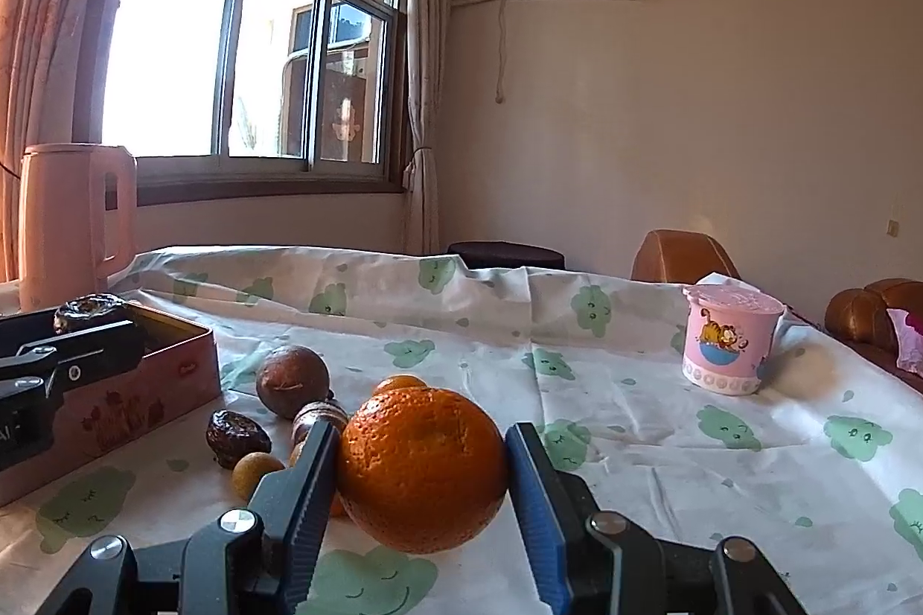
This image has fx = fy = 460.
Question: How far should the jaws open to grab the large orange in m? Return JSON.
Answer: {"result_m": 0.043}

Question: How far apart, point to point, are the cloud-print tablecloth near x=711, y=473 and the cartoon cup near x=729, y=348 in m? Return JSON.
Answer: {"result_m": 0.150}

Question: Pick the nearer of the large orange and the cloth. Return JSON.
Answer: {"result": "cloth"}

